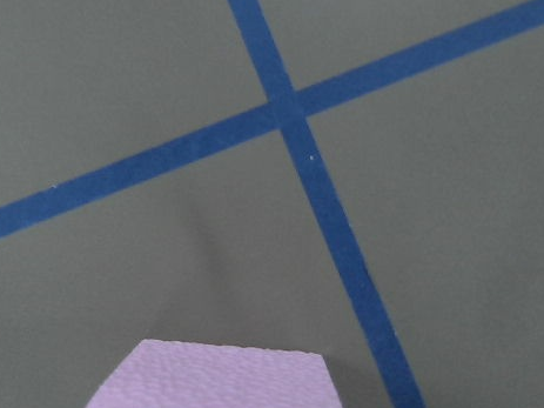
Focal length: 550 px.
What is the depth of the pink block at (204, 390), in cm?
14.0
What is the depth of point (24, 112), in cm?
19.4
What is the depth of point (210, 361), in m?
0.162
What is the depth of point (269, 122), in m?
0.192
